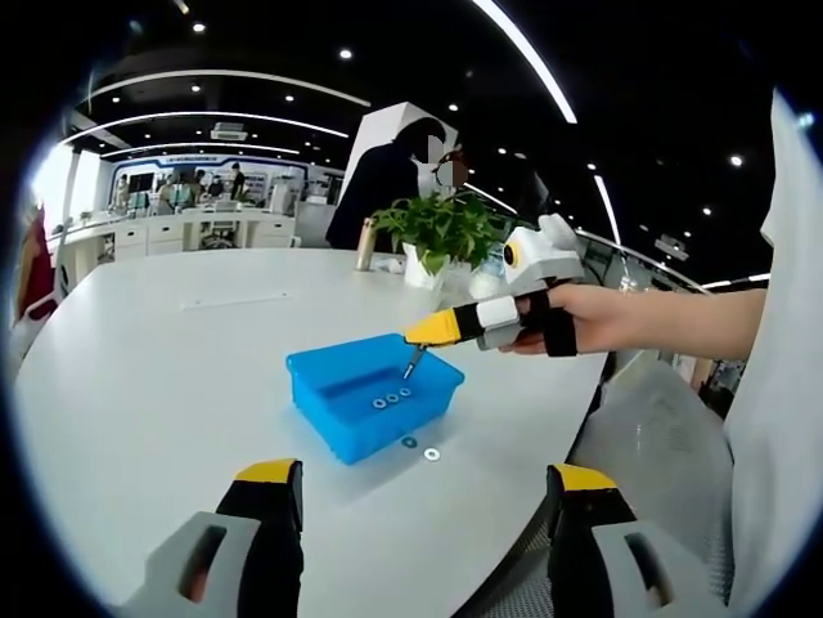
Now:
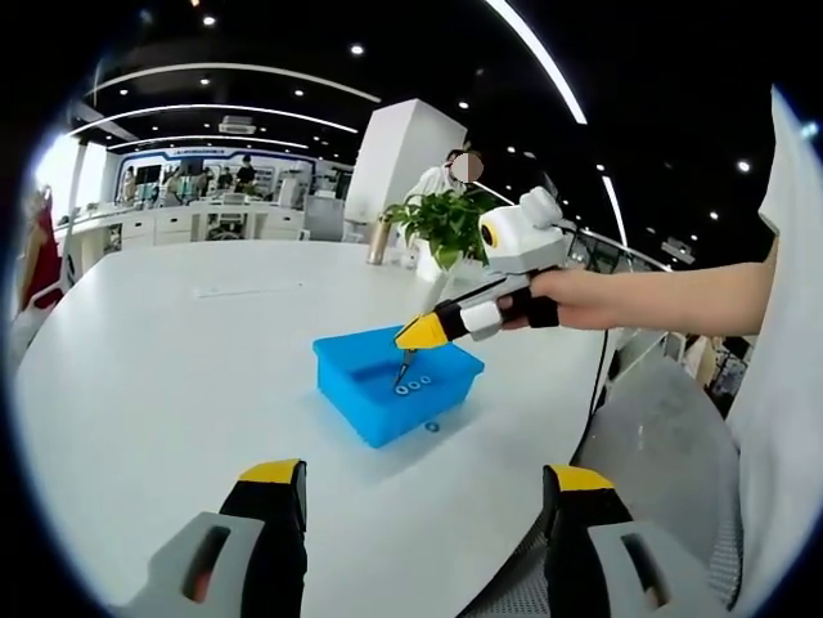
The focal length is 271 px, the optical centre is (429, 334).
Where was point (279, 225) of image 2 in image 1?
[271, 233]
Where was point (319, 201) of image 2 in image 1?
[310, 207]
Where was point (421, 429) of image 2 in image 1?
[397, 445]
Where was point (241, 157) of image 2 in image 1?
[232, 164]
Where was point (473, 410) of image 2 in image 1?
[455, 422]
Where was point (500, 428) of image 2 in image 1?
[484, 440]
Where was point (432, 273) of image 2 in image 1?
[420, 279]
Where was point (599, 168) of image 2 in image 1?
[591, 167]
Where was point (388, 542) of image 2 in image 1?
[361, 561]
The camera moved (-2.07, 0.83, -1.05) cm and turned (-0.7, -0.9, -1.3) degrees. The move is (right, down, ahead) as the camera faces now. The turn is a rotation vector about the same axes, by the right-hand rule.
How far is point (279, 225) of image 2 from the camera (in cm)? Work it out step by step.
In image 1: (271, 233)
Lens distortion: too large to triangulate
Estimated depth ~ 225.8 cm
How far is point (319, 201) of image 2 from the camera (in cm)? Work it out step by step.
In image 1: (310, 207)
Lens distortion: too large to triangulate
Estimated depth ~ 239.2 cm
